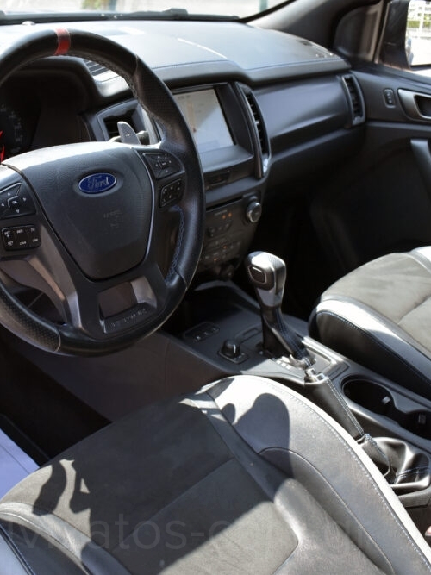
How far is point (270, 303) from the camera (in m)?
1.080
